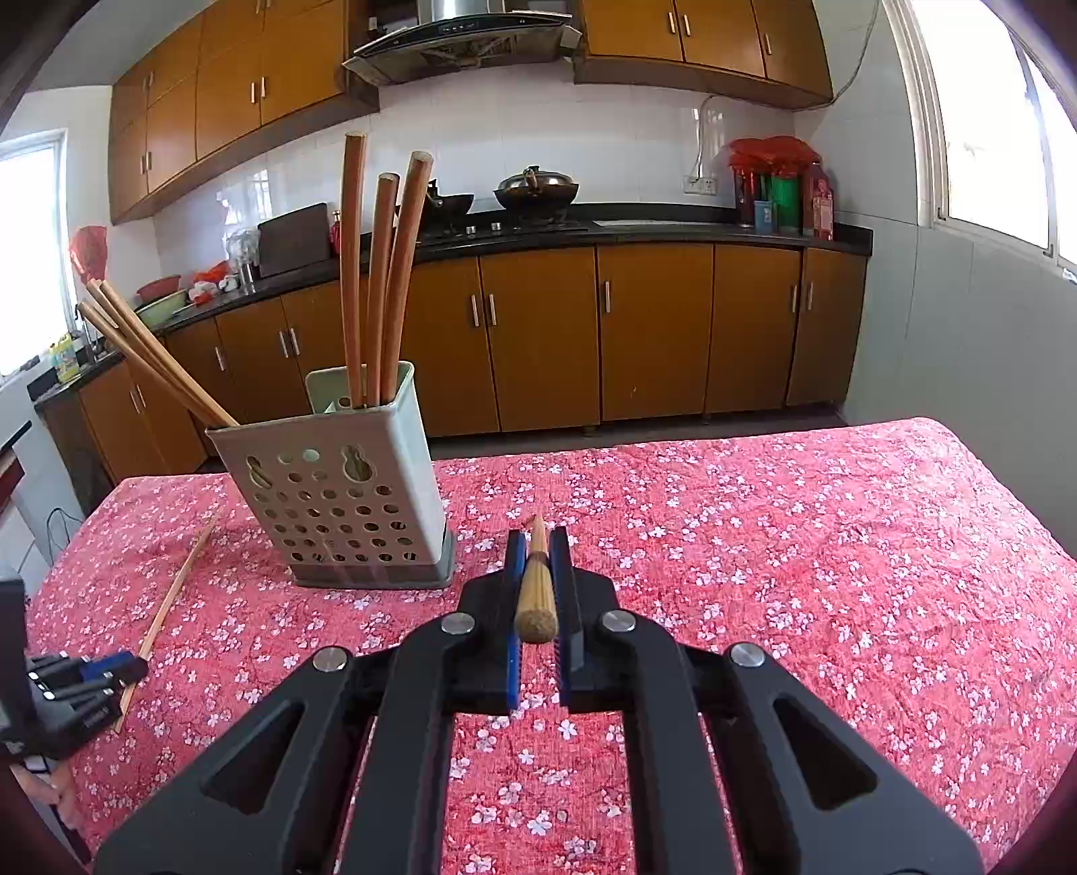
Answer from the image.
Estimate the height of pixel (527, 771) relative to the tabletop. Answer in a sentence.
It's 0.0 cm up.
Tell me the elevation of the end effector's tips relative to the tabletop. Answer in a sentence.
The tips are 12.1 cm up.
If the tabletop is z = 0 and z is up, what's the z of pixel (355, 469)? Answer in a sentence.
It's 10.1 cm up.
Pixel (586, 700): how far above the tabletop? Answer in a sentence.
Its height is 14.6 cm.
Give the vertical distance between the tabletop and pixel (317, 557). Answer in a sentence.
Its height is 2.9 cm.
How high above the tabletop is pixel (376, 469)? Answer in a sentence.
Its height is 10.2 cm.
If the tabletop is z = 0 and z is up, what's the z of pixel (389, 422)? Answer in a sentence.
Its height is 13.0 cm.
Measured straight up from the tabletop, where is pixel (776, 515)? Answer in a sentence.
Its height is 0.0 cm.
